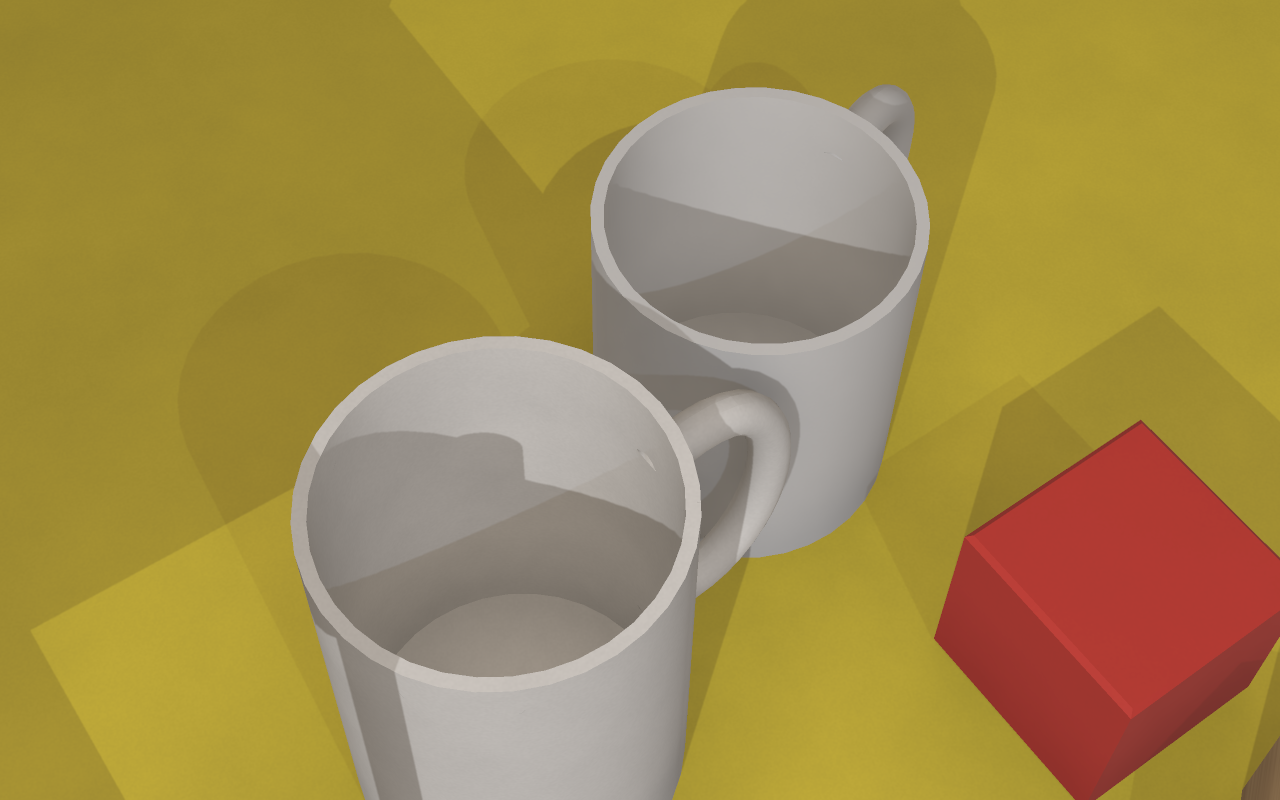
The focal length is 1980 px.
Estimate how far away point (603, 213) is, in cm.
44.9
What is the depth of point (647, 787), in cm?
43.7
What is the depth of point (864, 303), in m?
0.507
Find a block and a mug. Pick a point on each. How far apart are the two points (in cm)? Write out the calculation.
Block: pixel (1112, 610), depth: about 43.6 cm
Mug: pixel (767, 266), depth: about 52.3 cm
Difference in the image plane: about 10.8 cm
Depth difference = 52.3 - 43.6 = 8.7 cm
Distance = sqrt(difference in the image plane^2 + depth difference^2) = sqrt(10.8^2 + 8.7^2) = 13.9 cm
